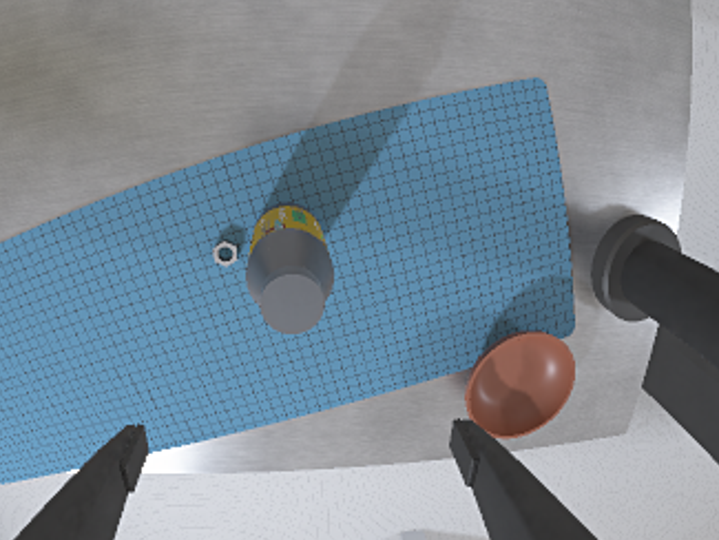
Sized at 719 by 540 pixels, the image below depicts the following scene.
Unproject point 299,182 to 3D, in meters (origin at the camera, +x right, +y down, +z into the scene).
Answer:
(-0.040, -0.060, 0.345)

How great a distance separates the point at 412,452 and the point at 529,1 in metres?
0.381

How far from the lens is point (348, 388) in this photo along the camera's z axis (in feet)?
1.317

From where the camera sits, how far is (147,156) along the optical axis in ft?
1.062

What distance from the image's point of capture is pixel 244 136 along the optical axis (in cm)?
33.1

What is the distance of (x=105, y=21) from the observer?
0.949 ft

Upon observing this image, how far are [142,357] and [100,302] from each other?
55 mm

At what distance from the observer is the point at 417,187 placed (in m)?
0.358

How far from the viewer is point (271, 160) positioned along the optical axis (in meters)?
0.337

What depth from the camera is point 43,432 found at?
37.4cm

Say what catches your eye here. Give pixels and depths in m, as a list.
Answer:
- bottle (290,257): 0.249 m
- nut (220,257): 0.347 m
- bowl (520,383): 0.421 m

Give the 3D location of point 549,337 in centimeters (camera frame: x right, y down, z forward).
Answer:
(14.9, 5.0, 38.0)

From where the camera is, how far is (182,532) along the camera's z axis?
53.54 inches
